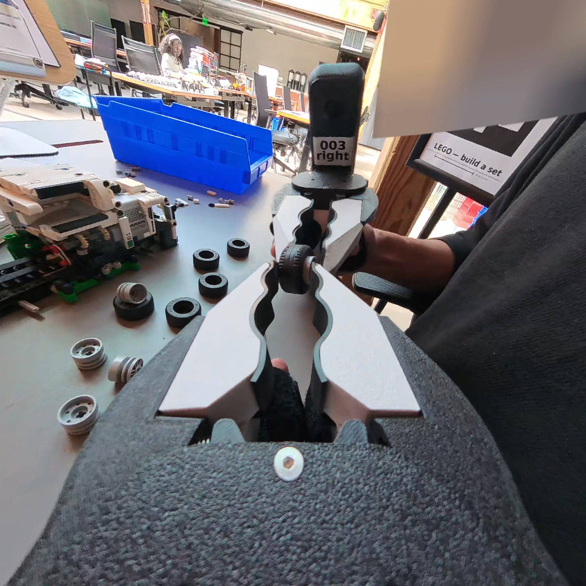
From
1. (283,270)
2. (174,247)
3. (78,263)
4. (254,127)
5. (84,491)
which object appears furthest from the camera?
(254,127)

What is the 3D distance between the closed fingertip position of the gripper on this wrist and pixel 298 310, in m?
0.125

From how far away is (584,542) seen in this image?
118 millimetres

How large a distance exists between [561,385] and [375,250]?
0.703 ft

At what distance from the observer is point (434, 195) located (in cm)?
343.4

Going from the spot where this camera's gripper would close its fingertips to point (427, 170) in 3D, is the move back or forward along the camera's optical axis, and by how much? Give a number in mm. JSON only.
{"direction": "forward", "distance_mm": 446}

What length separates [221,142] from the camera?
0.441m

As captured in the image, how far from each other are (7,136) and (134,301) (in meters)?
0.548

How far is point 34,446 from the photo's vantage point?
0.138 m

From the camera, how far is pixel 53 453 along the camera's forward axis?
0.449 ft

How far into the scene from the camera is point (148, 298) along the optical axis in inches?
8.66

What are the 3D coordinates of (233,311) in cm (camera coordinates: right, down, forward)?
(-2.4, 0.7, 9.8)

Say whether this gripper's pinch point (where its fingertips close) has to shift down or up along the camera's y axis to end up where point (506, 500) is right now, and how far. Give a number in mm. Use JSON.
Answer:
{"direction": "down", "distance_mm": 55}

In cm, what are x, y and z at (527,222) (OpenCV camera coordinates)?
(18.7, -5.6, 19.6)

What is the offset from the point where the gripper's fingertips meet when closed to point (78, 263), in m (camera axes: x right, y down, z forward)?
(-0.194, -0.013, 0.070)

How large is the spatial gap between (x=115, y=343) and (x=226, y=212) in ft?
0.959

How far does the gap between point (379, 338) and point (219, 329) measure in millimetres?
57

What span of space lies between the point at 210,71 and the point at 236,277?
5236mm

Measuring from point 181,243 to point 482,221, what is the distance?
1.299 feet

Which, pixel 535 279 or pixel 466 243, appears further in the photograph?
pixel 466 243

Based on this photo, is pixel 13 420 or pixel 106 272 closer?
pixel 13 420

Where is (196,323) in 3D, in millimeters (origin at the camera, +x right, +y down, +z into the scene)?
(-36, 11, 91)

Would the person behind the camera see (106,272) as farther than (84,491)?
Yes

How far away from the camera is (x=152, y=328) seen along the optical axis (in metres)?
0.213

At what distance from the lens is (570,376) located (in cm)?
14.0

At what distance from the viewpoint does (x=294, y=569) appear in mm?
38

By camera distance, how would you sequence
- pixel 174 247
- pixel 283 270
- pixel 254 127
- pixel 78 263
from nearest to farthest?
1. pixel 283 270
2. pixel 78 263
3. pixel 174 247
4. pixel 254 127
